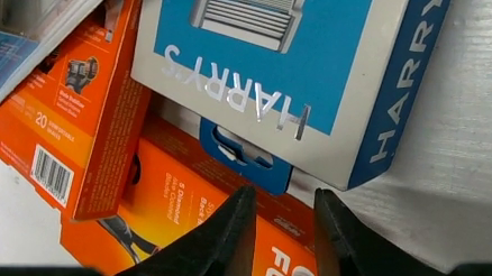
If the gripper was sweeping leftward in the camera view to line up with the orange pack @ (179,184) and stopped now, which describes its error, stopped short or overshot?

stopped short

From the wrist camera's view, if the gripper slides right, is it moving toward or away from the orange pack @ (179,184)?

away from

